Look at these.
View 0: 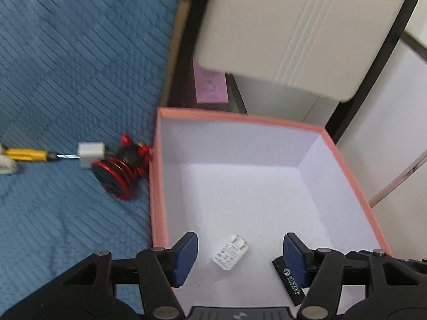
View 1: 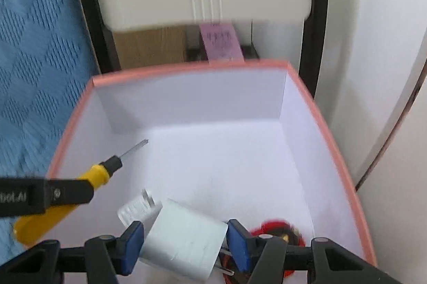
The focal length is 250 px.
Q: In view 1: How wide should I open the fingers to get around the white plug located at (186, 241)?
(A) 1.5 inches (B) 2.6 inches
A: (A) 1.5 inches
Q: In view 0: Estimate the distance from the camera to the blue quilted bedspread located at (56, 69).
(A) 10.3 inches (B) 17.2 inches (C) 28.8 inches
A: (A) 10.3 inches
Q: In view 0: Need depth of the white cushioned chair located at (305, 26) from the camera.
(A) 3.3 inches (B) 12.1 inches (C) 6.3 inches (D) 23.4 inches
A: (B) 12.1 inches
